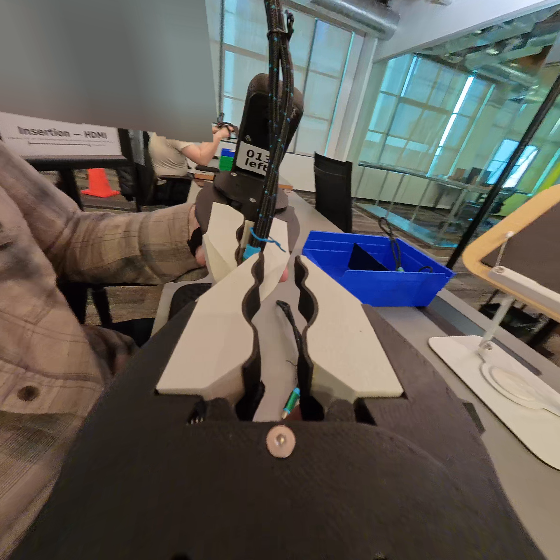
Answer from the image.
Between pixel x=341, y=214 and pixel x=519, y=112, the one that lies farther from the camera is pixel x=519, y=112.
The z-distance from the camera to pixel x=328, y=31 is 4.11 m.
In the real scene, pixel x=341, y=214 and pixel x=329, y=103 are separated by 4.67 m, point to point.
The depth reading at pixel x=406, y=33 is 3.53 m.
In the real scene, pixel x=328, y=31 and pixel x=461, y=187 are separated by 3.59 m, point to point.
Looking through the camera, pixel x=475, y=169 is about 4.67 m away.
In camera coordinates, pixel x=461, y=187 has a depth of 3.32 m.
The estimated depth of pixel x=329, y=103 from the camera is 4.72 m.
